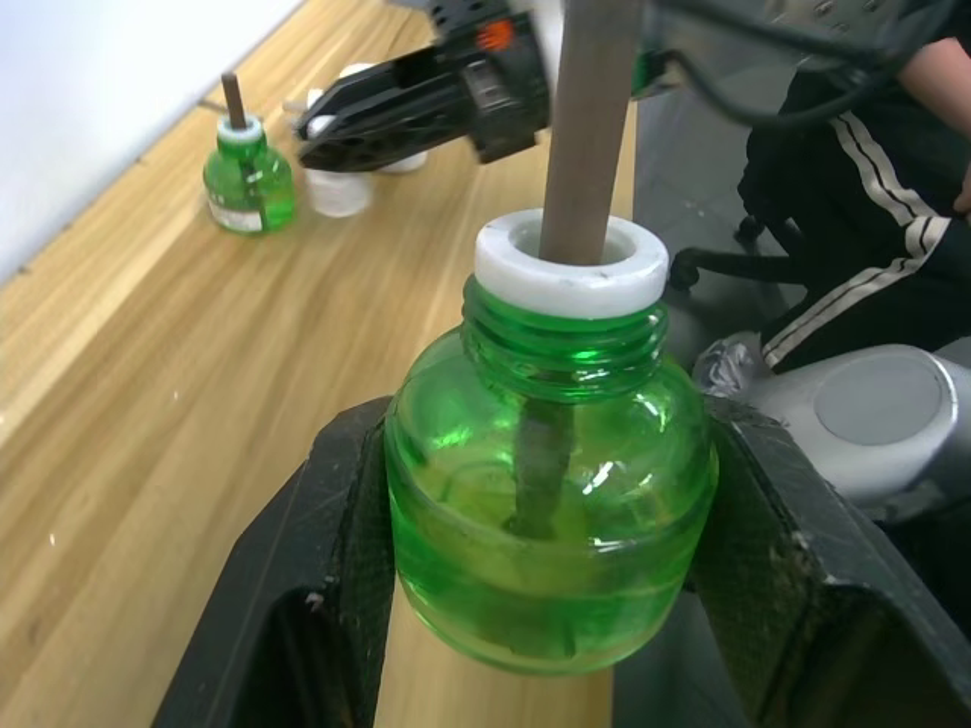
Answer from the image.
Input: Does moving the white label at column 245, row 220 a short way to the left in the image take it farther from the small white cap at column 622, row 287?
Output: yes
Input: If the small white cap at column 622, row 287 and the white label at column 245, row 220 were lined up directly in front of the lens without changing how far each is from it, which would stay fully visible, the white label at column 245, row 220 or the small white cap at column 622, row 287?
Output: the small white cap
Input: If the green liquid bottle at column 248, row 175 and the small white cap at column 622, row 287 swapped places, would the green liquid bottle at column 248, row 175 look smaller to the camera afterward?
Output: no
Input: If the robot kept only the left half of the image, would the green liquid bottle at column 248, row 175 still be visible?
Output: yes
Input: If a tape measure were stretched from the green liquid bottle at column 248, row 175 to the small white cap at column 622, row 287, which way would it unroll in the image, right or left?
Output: right
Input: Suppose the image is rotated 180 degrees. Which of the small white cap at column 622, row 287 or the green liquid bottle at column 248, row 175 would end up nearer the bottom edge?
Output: the green liquid bottle
